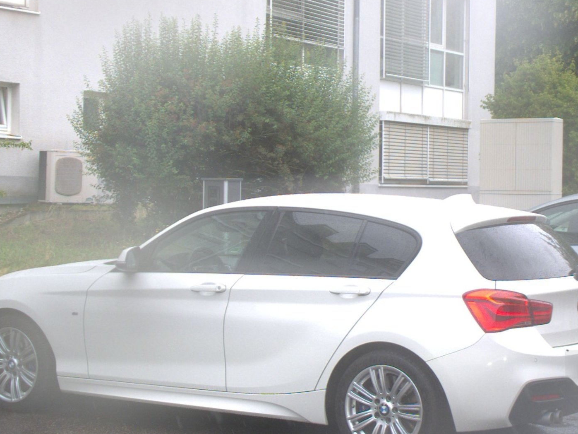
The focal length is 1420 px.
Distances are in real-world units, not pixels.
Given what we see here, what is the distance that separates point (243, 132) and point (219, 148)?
0.56 metres

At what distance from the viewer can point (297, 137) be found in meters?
15.7

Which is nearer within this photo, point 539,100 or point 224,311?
point 224,311

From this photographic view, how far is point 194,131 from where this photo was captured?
15156 mm

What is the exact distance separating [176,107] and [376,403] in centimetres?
829

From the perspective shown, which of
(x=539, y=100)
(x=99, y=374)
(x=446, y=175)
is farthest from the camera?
(x=446, y=175)

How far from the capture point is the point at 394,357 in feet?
24.9

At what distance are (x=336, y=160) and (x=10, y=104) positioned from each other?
5307mm

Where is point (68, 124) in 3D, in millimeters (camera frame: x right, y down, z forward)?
(-3070, -1277, 19783)

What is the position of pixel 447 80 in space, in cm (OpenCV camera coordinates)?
(344, -295, 3083)

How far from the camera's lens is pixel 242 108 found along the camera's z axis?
1541 centimetres

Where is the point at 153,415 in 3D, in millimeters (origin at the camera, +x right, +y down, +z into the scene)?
(-854, 1243, 8956)

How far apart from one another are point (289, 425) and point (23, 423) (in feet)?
6.11

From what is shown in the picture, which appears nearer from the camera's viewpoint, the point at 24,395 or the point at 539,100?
the point at 24,395

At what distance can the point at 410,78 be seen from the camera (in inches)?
1147

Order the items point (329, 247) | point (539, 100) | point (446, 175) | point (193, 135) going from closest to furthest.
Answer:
point (329, 247)
point (193, 135)
point (539, 100)
point (446, 175)

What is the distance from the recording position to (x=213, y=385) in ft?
26.7

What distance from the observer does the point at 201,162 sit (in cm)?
1547

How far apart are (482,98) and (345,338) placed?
25.1m

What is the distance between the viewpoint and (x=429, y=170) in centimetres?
2980

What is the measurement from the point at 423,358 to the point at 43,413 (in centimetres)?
277

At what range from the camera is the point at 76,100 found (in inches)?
786

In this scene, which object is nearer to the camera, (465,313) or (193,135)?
(465,313)
